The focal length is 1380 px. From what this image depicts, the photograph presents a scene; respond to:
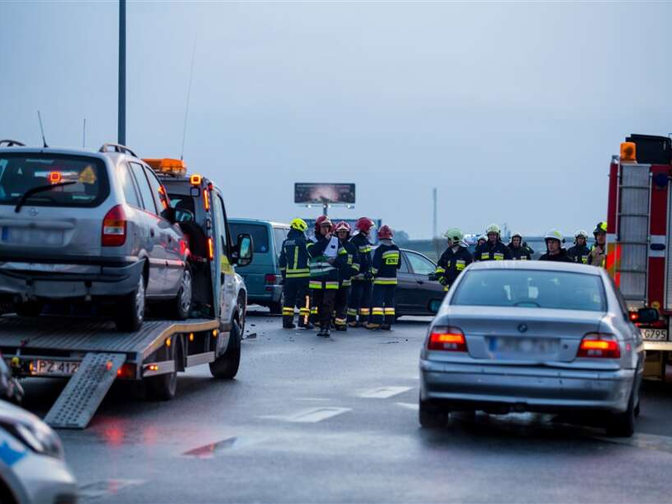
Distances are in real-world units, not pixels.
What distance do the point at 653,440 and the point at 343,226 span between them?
15.4 meters

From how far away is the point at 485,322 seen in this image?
10633mm

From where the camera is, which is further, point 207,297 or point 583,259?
point 583,259

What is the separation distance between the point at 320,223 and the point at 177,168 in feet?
33.5

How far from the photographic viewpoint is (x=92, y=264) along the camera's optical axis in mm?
11733

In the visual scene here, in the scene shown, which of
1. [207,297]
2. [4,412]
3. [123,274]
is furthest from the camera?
[207,297]

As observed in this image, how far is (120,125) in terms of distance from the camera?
25.2 metres

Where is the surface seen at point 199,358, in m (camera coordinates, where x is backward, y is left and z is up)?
(-13.94, 1.38, -1.07)

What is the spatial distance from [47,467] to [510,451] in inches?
212

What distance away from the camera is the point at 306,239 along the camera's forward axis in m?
25.8

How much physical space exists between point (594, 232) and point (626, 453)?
13.3m

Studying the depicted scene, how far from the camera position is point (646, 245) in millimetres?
15133

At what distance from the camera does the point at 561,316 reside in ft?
35.0

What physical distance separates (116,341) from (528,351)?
3.62m

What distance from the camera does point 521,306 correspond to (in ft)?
36.4

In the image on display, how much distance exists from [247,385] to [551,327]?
17.3 feet

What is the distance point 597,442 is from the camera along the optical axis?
10869 millimetres

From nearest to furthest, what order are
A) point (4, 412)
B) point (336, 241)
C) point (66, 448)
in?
1. point (4, 412)
2. point (66, 448)
3. point (336, 241)

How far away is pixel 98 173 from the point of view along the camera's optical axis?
39.2 ft

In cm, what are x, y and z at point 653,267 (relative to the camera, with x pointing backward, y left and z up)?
(-1509, -348, -17)

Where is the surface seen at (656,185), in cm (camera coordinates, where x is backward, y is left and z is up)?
(-1505, -351, 73)

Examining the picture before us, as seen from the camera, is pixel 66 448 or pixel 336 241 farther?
pixel 336 241

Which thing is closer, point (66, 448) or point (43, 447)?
point (43, 447)
